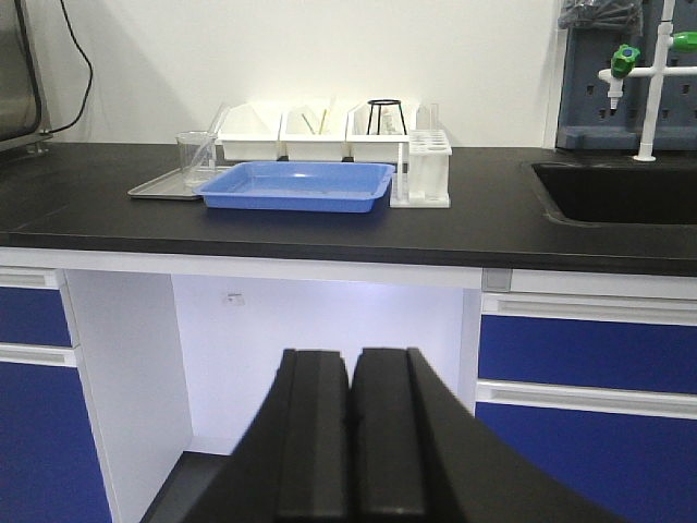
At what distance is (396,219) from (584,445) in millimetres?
435

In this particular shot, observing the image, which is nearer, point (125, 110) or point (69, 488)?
point (69, 488)

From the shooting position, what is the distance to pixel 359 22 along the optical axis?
4.372 ft

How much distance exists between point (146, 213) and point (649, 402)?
0.820 metres

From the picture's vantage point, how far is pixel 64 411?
96.4 centimetres

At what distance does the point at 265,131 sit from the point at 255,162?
0.369 meters

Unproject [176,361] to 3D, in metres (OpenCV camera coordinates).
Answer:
(-0.401, 0.279, 1.293)

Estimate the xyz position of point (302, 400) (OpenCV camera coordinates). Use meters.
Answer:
(-0.008, 0.028, 0.096)

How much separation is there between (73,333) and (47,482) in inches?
13.77

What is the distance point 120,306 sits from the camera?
104.2 centimetres

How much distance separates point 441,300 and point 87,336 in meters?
0.687

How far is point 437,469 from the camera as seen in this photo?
0.077 metres

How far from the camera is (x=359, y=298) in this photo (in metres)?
1.183

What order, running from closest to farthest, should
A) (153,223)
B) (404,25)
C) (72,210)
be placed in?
(153,223), (72,210), (404,25)

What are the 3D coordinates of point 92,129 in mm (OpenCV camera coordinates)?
(-726, -332, 1560)

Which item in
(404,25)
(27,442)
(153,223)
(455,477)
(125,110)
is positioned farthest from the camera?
(125,110)

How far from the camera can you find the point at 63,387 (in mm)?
944

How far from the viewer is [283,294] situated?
1209mm

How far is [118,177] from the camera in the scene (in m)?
1.154

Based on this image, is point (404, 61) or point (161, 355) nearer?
point (161, 355)

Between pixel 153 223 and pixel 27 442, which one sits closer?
pixel 153 223

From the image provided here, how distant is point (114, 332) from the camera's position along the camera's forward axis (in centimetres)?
102.6

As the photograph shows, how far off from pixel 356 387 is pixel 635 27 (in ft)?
4.319
